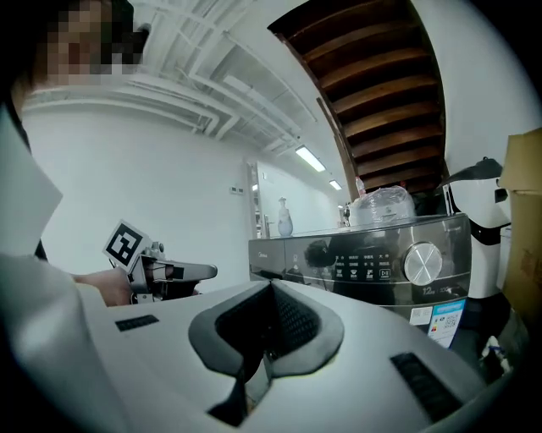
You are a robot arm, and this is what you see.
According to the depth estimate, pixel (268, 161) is 2.3 m from the camera.
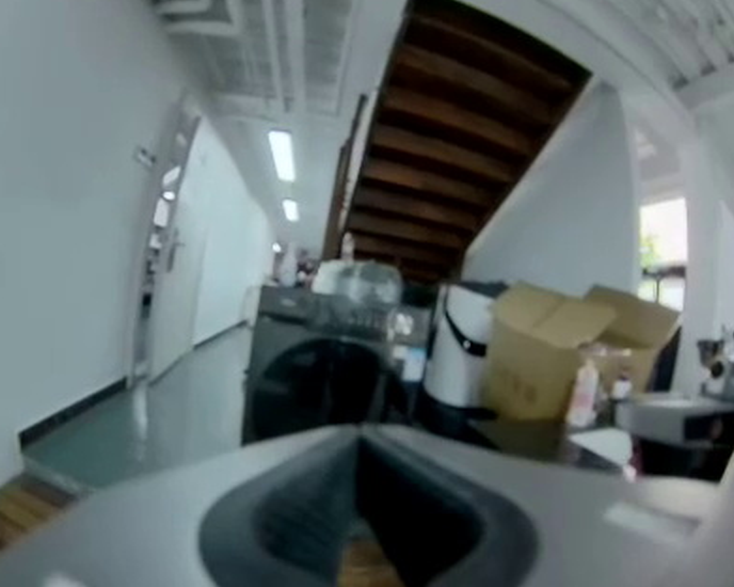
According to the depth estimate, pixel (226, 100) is 2.0 m from the camera.
